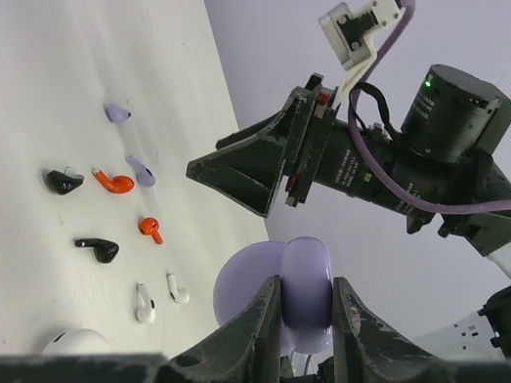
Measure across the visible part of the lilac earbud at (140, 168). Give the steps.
True size ~ 3.0 cm
Edge pixels: (134, 157), (150, 187)
Apparent size = sqrt((150 - 134)**2 + (187 - 157)**2) = 34 px
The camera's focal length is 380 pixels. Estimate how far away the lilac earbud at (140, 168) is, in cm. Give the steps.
Distance from the camera = focal length * true size / apparent size = 380 * 3.0 / 34 = 33.5 cm
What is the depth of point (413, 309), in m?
0.872
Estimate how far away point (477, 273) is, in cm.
83.8
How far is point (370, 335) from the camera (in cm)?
8.9
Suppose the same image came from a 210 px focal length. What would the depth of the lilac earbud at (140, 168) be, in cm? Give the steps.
Distance from the camera = focal length * true size / apparent size = 210 * 3.0 / 34 = 18.5 cm
